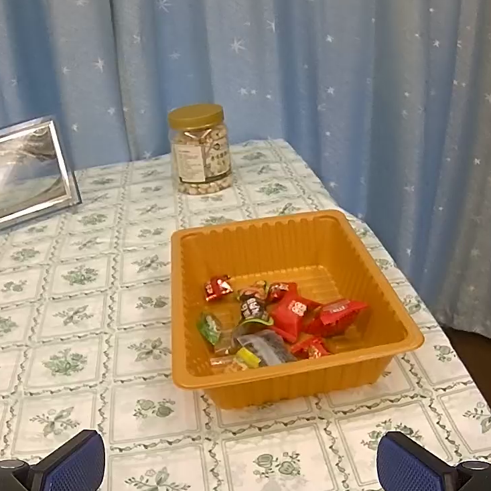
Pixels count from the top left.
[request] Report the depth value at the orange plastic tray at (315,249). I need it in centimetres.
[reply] 63.2 cm
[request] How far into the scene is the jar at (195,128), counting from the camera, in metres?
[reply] 0.785 m
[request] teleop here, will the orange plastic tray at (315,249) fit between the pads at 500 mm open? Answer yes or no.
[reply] yes
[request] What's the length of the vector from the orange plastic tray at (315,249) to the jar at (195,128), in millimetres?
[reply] 320 mm
